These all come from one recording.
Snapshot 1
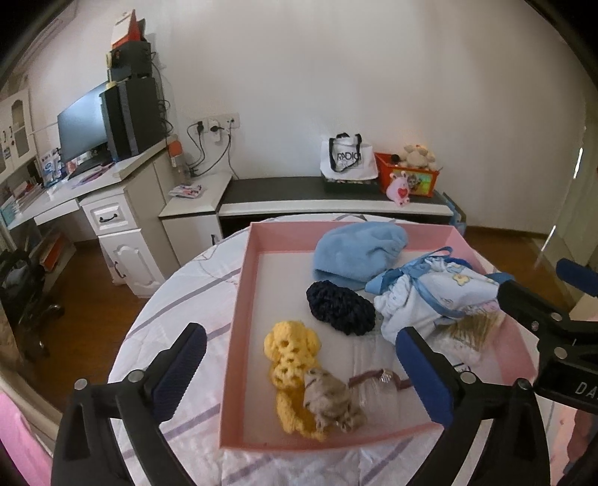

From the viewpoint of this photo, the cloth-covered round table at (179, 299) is 14 inches away.
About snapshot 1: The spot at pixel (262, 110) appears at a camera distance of 36 inches.
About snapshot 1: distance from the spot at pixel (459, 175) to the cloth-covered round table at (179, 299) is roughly 61 inches
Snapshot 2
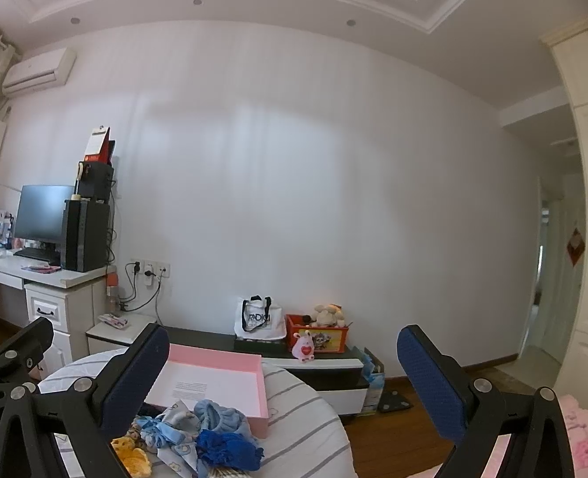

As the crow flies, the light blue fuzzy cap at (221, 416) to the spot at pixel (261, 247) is 51 inches.
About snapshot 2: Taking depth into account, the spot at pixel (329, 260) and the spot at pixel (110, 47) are 92 inches apart.
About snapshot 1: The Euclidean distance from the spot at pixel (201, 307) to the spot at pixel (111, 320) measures 53 inches.
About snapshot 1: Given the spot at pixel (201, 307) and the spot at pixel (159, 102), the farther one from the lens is the spot at pixel (159, 102).
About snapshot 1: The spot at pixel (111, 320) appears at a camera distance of 45 inches.
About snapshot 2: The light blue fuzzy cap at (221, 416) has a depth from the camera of 12 inches.
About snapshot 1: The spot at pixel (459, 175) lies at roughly 44 inches from the camera.
